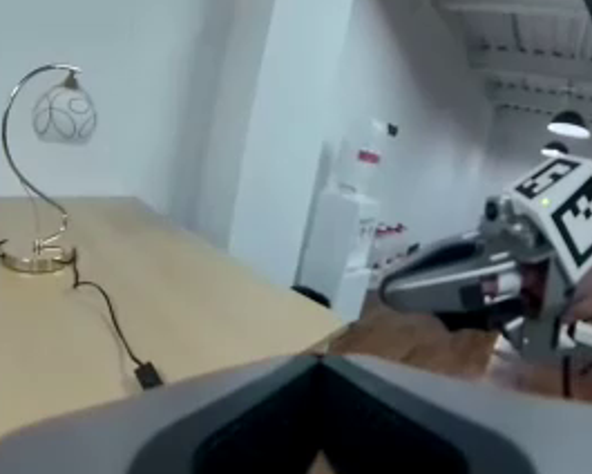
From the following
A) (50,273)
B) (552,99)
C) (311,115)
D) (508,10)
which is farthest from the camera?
(552,99)

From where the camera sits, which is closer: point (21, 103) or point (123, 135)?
point (21, 103)

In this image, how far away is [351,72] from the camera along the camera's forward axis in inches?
80.88

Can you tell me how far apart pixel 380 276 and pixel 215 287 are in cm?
225.5

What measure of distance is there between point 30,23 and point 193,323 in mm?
992

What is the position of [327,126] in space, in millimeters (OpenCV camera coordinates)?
(200, -700, 2048)

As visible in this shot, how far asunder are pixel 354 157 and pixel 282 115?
57.9cm

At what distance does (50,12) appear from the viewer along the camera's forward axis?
2.455 ft

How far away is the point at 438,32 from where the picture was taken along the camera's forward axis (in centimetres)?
288.2

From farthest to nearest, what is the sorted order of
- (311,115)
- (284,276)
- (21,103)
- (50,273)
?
1. (284,276)
2. (311,115)
3. (21,103)
4. (50,273)

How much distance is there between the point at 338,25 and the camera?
141.5 cm

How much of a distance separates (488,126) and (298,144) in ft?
14.210

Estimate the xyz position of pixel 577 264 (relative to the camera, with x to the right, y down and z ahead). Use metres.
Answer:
(0.202, 0.026, 0.203)

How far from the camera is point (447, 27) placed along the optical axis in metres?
2.969

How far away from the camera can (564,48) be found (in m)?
3.124

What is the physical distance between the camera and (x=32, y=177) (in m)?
0.916

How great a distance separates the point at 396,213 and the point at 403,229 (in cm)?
30.7

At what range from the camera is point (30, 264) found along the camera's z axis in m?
0.552

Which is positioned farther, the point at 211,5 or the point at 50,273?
the point at 211,5

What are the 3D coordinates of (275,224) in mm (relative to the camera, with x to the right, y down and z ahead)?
(-94, -57, 1574)

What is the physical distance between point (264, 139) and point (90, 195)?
70.6cm

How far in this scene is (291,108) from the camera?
1.389 metres

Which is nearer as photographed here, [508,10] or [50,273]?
[50,273]
